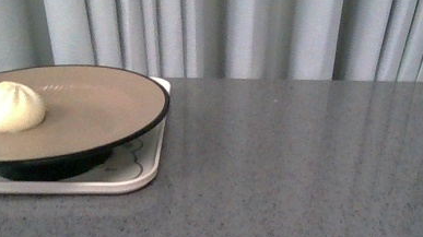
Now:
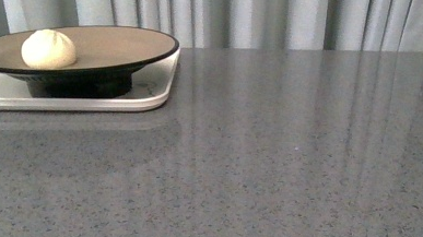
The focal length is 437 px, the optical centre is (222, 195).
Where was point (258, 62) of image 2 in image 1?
[260, 101]
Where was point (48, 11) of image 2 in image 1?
[16, 37]
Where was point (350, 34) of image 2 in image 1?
[362, 61]
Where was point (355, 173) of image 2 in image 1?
out of view
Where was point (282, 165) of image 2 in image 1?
out of view
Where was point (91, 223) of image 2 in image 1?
out of view
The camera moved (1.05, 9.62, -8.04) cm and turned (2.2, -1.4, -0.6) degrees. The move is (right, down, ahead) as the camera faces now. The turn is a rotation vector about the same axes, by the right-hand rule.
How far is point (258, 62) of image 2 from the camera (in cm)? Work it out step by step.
Match in image 1: (260, 101)
Lens distortion: small
Corrected for the turn = (260, 101) rotated by (-2.2, 1.4, 0.6) degrees = (271, 119)
Shift in y = 119 − 62 = 57 px
Pixels from centre = 119 − 195 = -76 px
Depth = (focal length × move down − pixels from centre × move ahead) / shift = (437 × 9.62 − (-76) × (-8.04)) / 57 = (4203.94 − 611.04) / 57 = 3592.9 / 57 = 63.0 cm
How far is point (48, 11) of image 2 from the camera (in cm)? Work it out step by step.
Match in image 1: (16, 37)
Lens distortion: small
Corrected for the turn = (16, 37) rotated by (-2.2, 1.4, 0.6) degrees = (33, 55)
Shift in y = 55 − 11 = 44 px
Pixels from centre = 55 − 195 = -140 px
Depth = (focal length × move down − pixels from centre × move ahead) / shift = (437 × 9.62 − (-140) × (-8.04)) / 44 = (4203.94 − 1125.6) / 44 = 3078.34 / 44 = 70.0 cm
